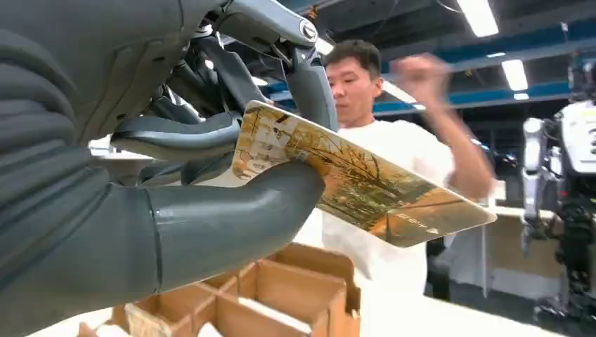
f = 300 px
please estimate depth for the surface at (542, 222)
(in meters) I'd say 1.064 meters.
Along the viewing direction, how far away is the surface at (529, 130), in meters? That's 1.105 meters.
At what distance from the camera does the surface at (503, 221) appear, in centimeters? Depth: 139.8 centimeters.
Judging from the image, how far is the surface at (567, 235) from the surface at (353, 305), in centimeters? 106.9 centimeters or so.
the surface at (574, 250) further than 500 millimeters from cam Yes
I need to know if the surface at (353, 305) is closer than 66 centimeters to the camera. Yes
